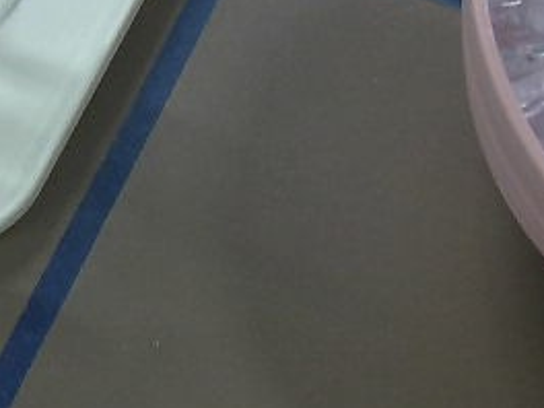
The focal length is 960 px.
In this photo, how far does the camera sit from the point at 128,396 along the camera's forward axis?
284mm

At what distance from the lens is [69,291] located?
294 mm

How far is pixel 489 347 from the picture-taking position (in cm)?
29.5

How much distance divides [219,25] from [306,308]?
0.336 ft

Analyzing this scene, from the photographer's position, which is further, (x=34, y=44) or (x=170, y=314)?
(x=34, y=44)

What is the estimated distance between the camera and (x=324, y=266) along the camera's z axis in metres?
0.30

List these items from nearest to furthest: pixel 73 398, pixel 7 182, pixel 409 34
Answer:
1. pixel 73 398
2. pixel 7 182
3. pixel 409 34

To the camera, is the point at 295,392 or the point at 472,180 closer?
the point at 295,392

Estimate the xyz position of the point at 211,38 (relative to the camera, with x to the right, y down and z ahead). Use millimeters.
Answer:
(-21, -56, 327)

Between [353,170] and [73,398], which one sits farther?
[353,170]

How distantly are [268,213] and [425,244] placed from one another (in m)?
0.05

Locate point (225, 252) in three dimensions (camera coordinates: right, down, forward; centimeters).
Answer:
(-1.5, 1.5, 30.1)

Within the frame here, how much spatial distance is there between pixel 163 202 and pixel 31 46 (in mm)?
70

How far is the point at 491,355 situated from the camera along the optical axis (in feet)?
0.96

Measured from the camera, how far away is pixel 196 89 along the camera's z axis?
0.32 metres

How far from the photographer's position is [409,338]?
0.29 m

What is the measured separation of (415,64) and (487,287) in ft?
0.27

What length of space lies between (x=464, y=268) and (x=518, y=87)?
8.0 cm

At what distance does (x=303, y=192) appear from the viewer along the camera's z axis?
309mm

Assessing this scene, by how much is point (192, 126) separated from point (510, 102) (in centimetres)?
12.5

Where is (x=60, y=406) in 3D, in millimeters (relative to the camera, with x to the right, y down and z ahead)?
(-62, 60, 282)

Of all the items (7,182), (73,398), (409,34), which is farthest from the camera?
(409,34)

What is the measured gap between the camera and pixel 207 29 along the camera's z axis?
1.076 ft
